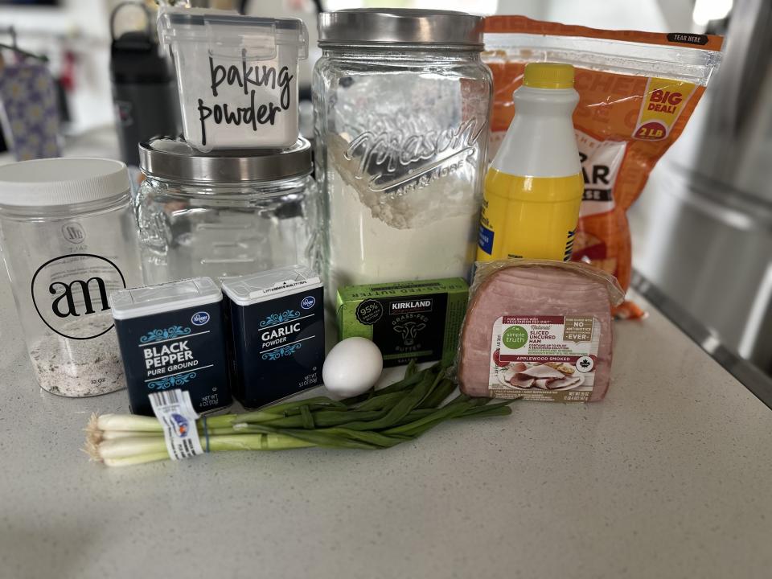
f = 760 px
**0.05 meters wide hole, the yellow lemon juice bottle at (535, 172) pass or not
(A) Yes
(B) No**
(B)

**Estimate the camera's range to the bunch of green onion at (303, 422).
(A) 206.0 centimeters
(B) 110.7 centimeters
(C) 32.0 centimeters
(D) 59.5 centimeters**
(D)

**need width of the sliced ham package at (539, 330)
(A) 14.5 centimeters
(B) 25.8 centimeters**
(A)

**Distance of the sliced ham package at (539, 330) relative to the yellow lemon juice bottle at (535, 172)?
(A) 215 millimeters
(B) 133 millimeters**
(B)

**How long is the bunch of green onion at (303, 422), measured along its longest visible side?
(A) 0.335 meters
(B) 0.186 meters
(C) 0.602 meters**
(A)

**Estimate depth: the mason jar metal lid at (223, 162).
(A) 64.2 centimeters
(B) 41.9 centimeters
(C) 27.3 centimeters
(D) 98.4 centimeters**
(A)

